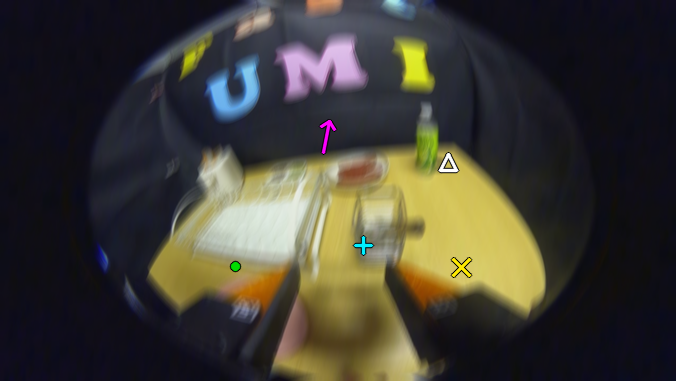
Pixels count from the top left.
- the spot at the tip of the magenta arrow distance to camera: 65.8 cm
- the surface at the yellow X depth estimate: 20.6 cm
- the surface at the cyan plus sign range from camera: 24.3 cm
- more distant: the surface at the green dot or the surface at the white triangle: the surface at the white triangle
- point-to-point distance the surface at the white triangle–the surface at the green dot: 68.4 cm
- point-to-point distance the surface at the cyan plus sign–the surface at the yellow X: 17.2 cm
